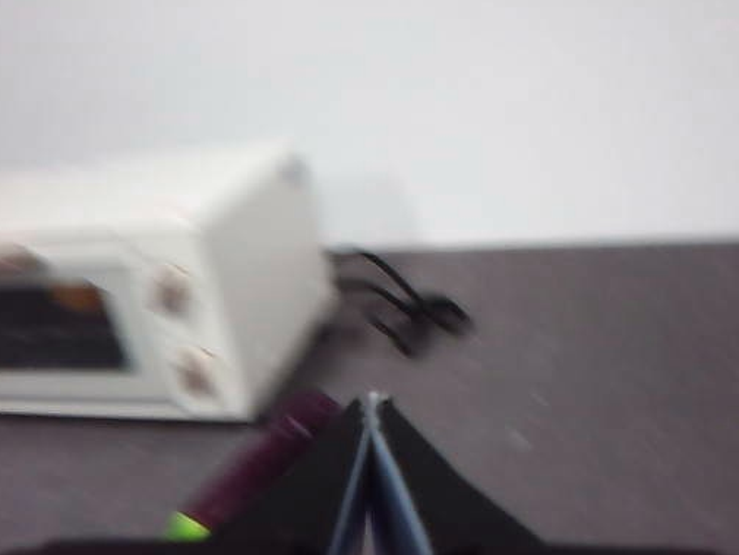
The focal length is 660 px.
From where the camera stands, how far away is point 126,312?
0.517 metres

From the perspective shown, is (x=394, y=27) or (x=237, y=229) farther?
(x=394, y=27)

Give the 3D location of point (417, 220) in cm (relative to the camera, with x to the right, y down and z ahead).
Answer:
(6.3, -7.4, 85.3)

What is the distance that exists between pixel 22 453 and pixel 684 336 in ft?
1.958

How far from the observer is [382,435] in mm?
110

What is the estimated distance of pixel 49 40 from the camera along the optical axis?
2.955 feet

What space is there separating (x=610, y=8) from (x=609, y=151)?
0.149 meters

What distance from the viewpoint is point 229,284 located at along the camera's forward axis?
1.662 ft

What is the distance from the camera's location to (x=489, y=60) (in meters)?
0.734

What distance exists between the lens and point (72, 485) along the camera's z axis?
0.540m

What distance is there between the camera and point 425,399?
564 mm

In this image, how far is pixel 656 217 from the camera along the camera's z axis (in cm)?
75.3

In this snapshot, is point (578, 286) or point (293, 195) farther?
point (578, 286)

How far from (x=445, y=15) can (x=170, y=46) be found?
0.357m

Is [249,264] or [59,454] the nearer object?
[249,264]

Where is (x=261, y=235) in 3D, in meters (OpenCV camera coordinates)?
(-0.092, -0.036, 0.559)

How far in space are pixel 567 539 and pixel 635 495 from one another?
5.9 cm
